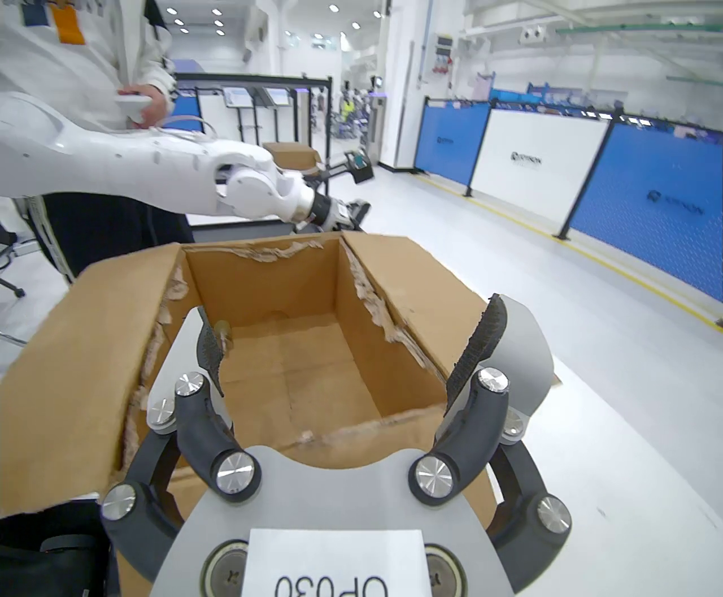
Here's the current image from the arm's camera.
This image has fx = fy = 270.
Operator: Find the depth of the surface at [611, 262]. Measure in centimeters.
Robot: Roughly 213.1 cm.
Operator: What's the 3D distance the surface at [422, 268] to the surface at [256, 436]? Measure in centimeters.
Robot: Roughly 28.8 cm.
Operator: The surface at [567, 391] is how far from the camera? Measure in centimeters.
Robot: Roughly 39.7 cm.
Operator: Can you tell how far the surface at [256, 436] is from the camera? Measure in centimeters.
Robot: Roughly 32.7 cm.
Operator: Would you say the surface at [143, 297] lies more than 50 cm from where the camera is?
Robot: No.
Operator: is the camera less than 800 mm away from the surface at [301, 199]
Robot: Yes.
